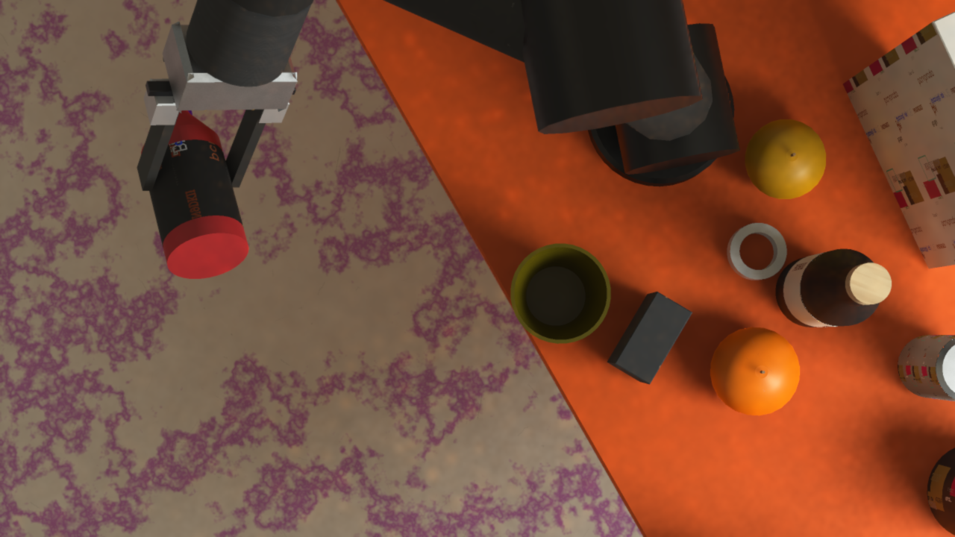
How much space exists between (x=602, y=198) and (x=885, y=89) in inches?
10.08

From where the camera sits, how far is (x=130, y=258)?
7.965ft

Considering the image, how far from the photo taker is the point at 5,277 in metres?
2.426

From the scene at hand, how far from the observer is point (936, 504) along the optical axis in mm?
1481

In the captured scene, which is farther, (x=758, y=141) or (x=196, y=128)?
(x=758, y=141)

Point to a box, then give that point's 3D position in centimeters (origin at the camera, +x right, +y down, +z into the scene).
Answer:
(649, 337), at (13.8, 5.5, 143.4)

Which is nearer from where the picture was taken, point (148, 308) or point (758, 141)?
point (758, 141)

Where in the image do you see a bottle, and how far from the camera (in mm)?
(197,203), 1269 mm

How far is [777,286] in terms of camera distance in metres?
1.516

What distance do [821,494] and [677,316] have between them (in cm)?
21.7

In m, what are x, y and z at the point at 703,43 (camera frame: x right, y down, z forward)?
(0.176, -0.175, 1.394)

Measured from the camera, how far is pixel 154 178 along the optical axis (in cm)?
128.4

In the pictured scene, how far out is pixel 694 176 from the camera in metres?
1.507

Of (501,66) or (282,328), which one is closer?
(501,66)

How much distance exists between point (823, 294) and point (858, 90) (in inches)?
8.59

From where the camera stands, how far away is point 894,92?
4.564 feet

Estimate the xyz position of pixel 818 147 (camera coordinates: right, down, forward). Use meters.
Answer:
(0.281, -0.100, 1.474)

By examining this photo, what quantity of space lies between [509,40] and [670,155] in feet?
1.342

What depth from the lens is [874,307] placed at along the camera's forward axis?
4.510 feet
